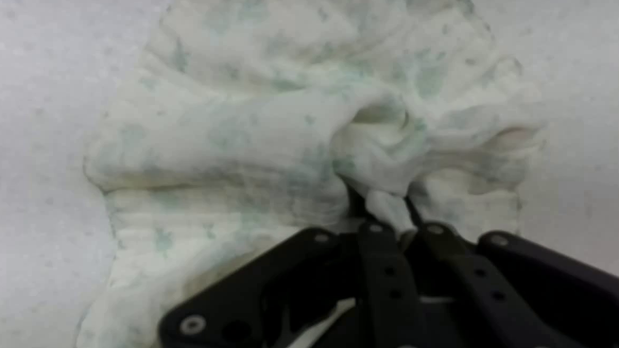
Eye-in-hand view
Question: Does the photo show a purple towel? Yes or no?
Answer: No.

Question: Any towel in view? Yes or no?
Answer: Yes.

